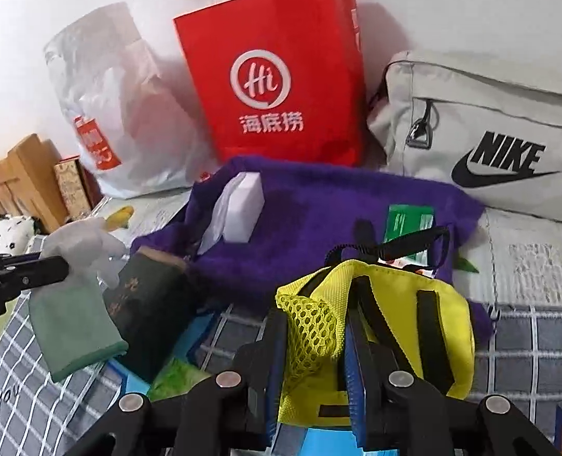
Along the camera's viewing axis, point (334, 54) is 0.338 meters out.
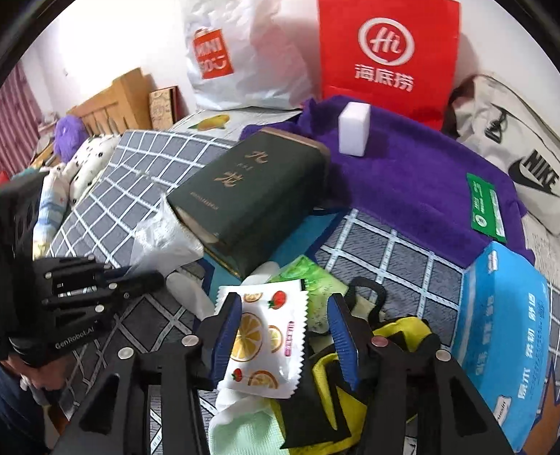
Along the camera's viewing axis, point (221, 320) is 0.088 meters out.
